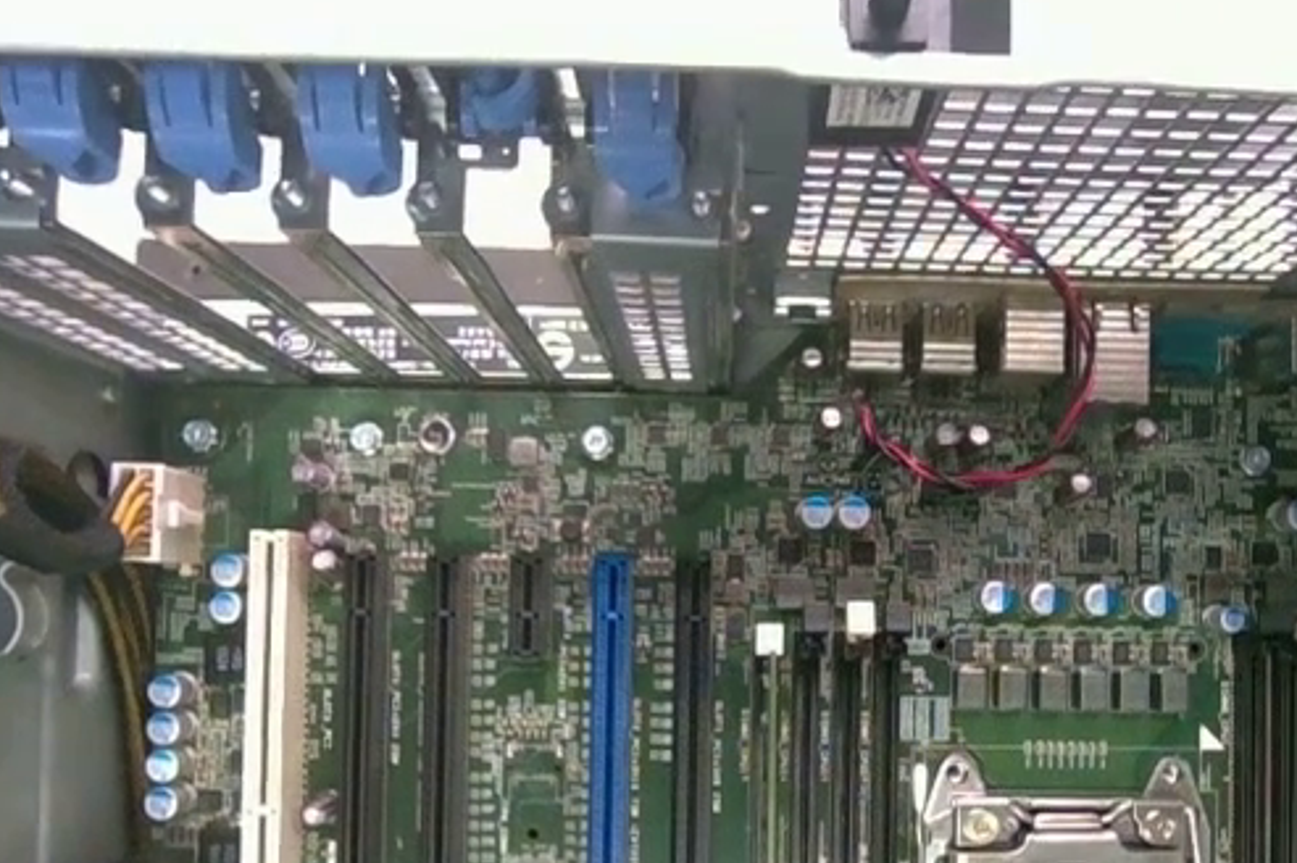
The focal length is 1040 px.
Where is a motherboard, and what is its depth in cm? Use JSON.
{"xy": [572, 690], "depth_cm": 26.9}
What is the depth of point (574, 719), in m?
0.268
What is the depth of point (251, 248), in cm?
17.2
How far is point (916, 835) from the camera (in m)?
0.269
